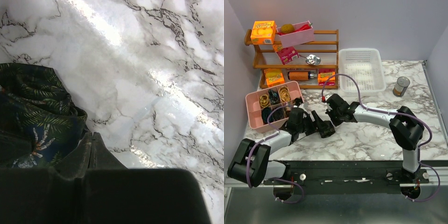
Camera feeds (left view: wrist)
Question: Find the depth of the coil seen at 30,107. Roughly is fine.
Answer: 0.12 m

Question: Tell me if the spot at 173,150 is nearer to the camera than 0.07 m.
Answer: no

